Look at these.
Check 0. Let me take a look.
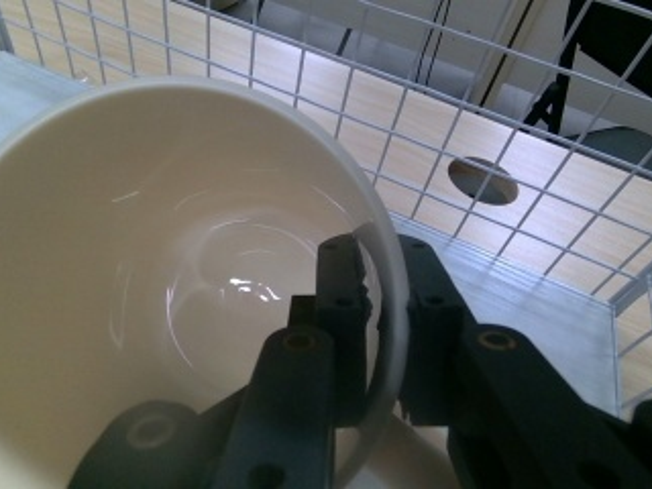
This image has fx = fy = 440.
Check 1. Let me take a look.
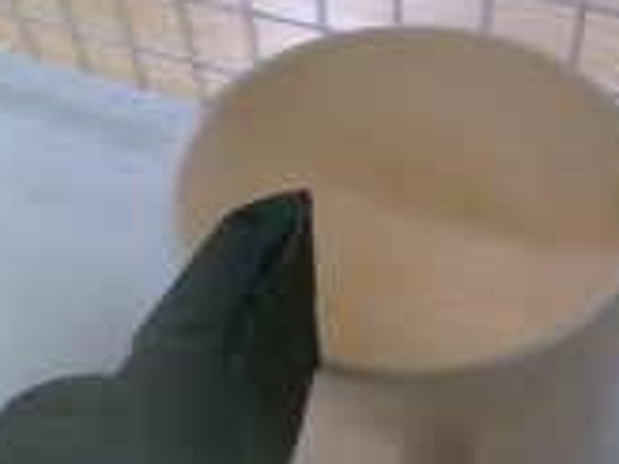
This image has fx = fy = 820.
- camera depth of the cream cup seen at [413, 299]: 202 mm
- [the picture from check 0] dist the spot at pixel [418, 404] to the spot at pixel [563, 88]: 853 mm
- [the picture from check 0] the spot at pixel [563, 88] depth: 767 mm
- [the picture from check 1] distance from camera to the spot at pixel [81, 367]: 230 mm
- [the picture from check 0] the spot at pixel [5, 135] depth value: 235 mm
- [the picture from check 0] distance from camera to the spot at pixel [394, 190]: 263 mm
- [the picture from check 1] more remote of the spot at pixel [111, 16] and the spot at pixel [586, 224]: the spot at pixel [111, 16]
